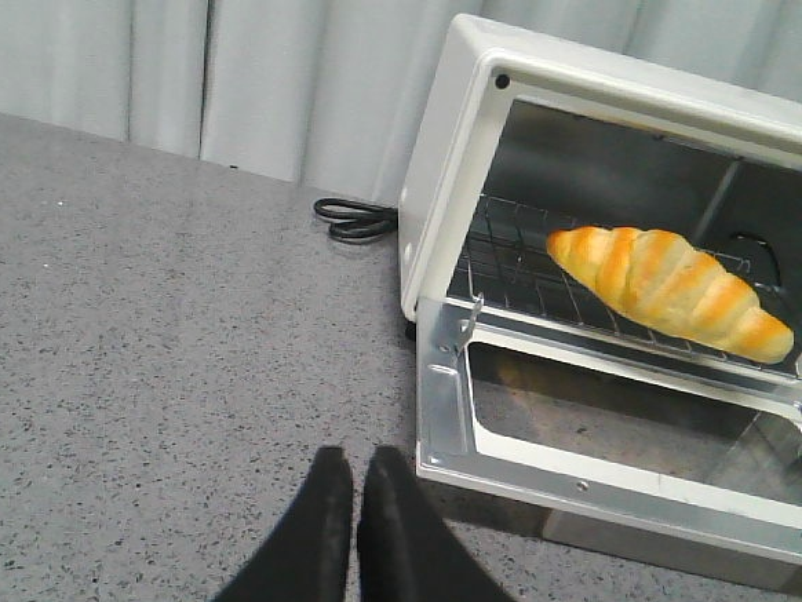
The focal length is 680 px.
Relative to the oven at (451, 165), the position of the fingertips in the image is lower.
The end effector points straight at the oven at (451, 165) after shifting 5.9 centimetres right and 0.6 centimetres up.
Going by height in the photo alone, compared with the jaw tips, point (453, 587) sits lower.
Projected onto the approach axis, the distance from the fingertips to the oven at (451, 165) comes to 31.5 centimetres.
